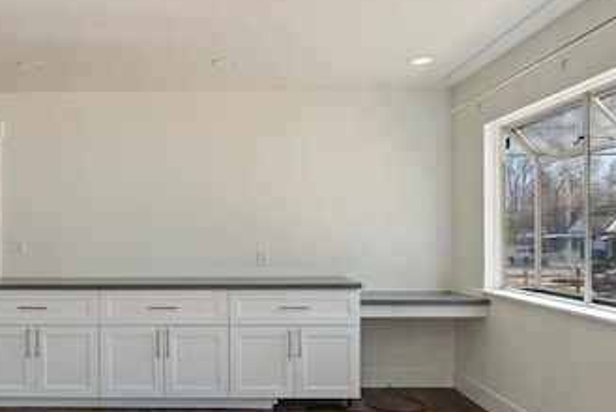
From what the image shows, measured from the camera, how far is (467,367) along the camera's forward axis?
4293 millimetres

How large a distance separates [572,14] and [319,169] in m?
1.95

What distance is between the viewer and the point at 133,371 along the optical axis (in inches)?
141

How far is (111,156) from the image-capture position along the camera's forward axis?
422 centimetres

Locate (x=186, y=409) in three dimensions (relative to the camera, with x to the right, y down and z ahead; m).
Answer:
(-0.84, 1.40, 3.66)

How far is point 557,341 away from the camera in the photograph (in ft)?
10.4

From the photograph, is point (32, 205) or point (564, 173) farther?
point (32, 205)

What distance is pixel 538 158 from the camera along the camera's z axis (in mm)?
3747

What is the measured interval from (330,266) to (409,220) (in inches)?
28.4

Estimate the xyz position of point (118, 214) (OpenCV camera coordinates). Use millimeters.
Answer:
(-1505, 70, 4215)

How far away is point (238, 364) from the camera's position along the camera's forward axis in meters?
3.69

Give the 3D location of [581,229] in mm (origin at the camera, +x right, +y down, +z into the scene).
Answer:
(1454, 140, 3275)

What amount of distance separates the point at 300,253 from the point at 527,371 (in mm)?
1741

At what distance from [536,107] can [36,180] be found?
11.6 ft

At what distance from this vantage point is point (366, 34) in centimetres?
331

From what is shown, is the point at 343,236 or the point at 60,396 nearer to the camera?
the point at 60,396

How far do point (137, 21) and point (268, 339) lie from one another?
2.16 metres

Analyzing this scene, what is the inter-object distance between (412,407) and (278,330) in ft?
3.60

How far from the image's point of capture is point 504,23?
3.27 metres

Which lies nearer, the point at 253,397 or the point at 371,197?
the point at 253,397

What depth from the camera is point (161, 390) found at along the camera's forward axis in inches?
142
